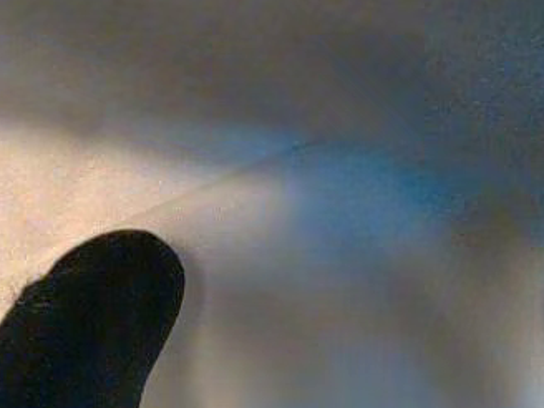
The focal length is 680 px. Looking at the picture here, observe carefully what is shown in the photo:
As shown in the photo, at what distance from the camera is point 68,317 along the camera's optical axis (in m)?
0.076

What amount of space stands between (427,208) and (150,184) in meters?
0.046

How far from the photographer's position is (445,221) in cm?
11.2

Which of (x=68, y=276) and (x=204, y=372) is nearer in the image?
(x=68, y=276)

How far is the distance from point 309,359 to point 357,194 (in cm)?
3.0

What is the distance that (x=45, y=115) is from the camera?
0.109 metres

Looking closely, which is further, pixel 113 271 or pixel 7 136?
pixel 7 136

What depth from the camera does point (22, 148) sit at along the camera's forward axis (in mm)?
110

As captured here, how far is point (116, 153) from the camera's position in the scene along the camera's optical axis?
0.110m

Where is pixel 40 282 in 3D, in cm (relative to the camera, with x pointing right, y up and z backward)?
(-2.8, -1.0, -8.4)

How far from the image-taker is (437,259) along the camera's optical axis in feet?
0.375

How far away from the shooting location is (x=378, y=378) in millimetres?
118

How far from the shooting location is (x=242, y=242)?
11.3cm

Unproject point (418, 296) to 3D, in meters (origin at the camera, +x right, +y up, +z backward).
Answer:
(0.025, -0.016, -0.115)

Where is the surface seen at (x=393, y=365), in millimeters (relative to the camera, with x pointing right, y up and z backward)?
(21, -29, -118)

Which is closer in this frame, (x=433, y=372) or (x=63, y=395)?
(x=63, y=395)

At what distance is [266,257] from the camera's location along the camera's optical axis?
0.114 m

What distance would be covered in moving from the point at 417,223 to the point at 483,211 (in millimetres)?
11

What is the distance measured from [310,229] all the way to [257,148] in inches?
0.64

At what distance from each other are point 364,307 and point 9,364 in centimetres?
6.4
